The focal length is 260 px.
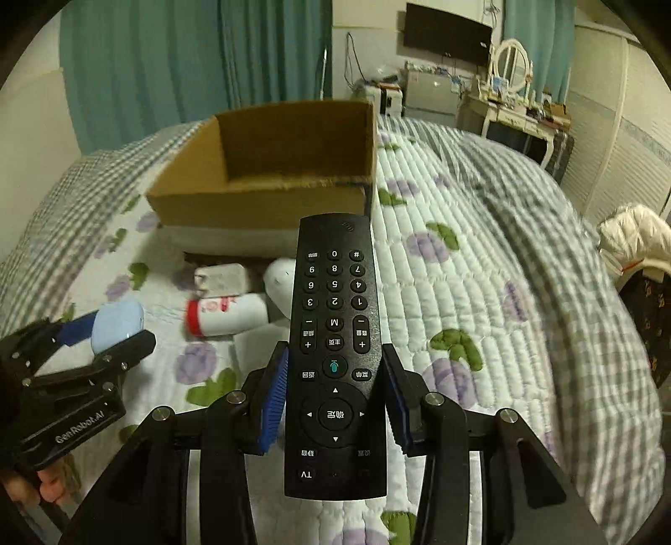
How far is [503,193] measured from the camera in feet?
0.970

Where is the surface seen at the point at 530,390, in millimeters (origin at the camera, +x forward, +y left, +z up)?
(150, -157, -87)

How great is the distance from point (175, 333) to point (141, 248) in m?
0.148

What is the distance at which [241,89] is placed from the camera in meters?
1.722

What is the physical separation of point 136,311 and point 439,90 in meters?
2.052

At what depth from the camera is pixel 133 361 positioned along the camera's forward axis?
124 millimetres

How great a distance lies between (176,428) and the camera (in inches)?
2.44

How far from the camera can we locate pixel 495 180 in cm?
31.6

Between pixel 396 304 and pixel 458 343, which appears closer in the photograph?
pixel 458 343

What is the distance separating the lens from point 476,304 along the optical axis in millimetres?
206

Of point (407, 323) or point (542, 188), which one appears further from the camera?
point (542, 188)

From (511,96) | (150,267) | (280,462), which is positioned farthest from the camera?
(511,96)

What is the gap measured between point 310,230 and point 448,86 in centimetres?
199.2

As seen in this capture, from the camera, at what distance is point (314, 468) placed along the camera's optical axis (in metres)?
0.084

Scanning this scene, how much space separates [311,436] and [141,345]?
0.424 ft

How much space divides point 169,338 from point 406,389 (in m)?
0.226

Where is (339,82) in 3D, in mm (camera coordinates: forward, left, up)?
(1683, -32, 1653)

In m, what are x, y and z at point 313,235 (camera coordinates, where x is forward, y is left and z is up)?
(0.148, 0.013, 0.026)

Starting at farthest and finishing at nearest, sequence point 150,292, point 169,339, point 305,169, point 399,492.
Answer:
point 305,169 → point 150,292 → point 169,339 → point 399,492

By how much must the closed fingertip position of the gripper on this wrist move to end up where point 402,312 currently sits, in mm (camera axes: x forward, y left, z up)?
(90, -58, 9)

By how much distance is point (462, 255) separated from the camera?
0.248 m

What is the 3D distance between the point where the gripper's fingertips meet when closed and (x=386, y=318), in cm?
10.0

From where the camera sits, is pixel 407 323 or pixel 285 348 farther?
pixel 407 323

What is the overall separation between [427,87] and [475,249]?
1.806 meters

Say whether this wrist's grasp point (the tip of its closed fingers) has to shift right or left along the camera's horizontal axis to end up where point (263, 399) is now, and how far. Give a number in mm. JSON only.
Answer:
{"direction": "left", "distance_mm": 25}

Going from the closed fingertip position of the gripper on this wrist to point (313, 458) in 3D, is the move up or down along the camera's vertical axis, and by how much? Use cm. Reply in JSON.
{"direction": "down", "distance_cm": 3.5}

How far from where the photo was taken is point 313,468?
0.084 metres
